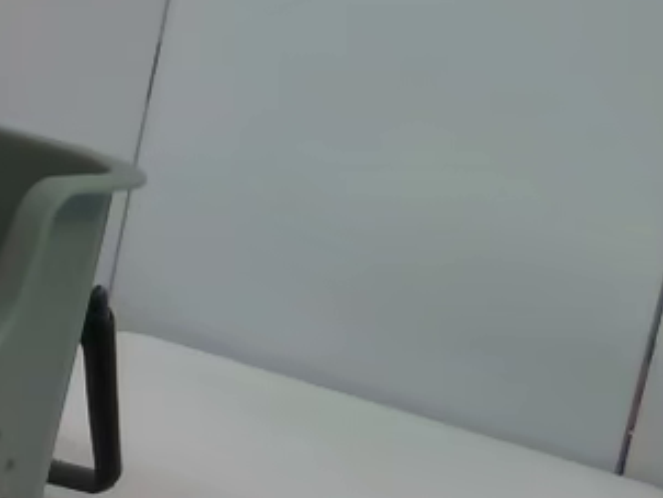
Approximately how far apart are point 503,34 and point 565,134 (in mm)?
75

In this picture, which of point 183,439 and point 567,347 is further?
point 567,347

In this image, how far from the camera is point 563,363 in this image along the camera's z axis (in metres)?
0.845

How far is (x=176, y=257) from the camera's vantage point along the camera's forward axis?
92.4 cm

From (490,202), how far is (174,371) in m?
0.228

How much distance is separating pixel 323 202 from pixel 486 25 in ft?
0.520

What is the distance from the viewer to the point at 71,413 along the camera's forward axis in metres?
0.720

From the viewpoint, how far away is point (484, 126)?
0.850 m

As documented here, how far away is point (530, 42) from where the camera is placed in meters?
0.837

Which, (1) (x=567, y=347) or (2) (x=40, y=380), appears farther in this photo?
(1) (x=567, y=347)

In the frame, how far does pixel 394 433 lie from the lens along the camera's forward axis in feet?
2.688

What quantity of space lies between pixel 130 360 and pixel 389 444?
178 mm

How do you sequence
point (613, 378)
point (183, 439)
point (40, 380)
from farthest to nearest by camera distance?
point (613, 378) → point (183, 439) → point (40, 380)

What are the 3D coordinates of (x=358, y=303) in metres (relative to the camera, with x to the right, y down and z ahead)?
(0.018, 0.036, 0.884)

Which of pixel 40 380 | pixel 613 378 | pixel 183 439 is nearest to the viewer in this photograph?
pixel 40 380

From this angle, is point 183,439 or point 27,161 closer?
point 27,161

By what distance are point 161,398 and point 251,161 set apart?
0.613 feet

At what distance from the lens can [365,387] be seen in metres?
0.887

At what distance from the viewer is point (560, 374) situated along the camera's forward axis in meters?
0.846

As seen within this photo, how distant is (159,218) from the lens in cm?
92.5

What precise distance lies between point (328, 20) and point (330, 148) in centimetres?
8.4

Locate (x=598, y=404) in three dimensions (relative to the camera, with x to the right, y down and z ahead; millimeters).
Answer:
(167, 98, 840)

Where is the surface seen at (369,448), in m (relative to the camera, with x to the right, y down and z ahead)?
(0.022, 0.116, 0.781)
